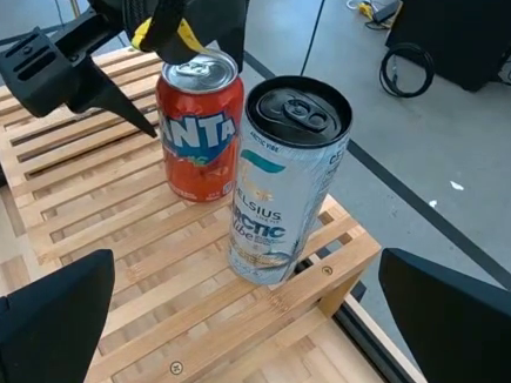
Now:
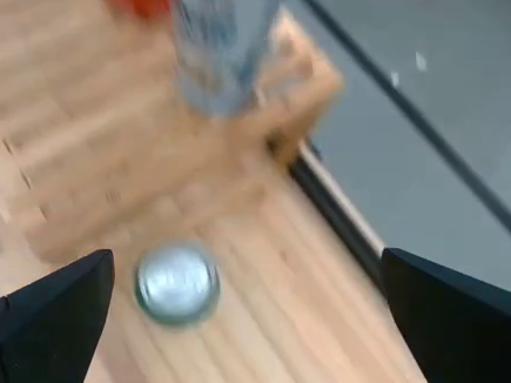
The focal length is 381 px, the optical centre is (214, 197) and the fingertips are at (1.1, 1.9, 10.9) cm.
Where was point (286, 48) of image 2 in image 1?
[326, 218]
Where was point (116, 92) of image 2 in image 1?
[179, 264]
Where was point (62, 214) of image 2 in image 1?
out of view
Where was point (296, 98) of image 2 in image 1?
[339, 264]
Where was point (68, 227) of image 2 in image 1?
out of view
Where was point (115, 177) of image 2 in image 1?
[177, 347]
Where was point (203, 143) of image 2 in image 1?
[255, 311]
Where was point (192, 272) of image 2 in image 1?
out of view
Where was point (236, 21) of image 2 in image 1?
[283, 225]
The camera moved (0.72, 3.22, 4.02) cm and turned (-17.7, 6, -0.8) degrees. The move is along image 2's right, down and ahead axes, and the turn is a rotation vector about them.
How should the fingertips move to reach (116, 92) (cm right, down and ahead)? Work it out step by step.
Same point in image 1: (179, 264)
Lens distortion: small
Corrected for the turn = (179, 264) rotated by (17.7, -6, 0.8) degrees = (138, 145)
Disparity in y = 145 - 92 = 53 px
Pixels from centre = 145 - 197 = -52 px
Depth = (focal length * move down - pixels from centre * move ahead) / disparity = (381 * 3.22 - (-52) * 4.02) / 53 = (1226.82 - (-209.04)) / 53 = 1435.86 / 53 = 27.1 cm
Right of the camera = (x - centre x) * depth / focal length = (116 - 214) * 27.1 / 381 = -7.0 cm
Down from the camera = (y - centre y) * depth / focal length = (92 - 197) * 27.1 / 381 = -7.5 cm
From the fingertips = (right, down, depth) - fingertips = (-7.0, -7.5, 27.1) - (1.1, 1.9, 10.9) = (-8.1, -9.4, 16.2) cm
Between the fingers? no
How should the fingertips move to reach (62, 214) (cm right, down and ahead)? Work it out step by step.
Same point in image 1: out of view, so can't triangulate
Depth by eye ≈ 23.2 cm
Right of the camera = (x - centre x) * depth / focal length = (62 - 214) * 23.2 / 381 = -9.3 cm
Down from the camera = (y - centre y) * depth / focal length = (214 - 197) * 23.2 / 381 = 1.0 cm
From the fingertips = (right, down, depth) - fingertips = (-9.3, 1.0, 23.2) - (1.1, 1.9, 10.9) = (-10.4, -0.9, 12.3) cm
Between the fingers? no
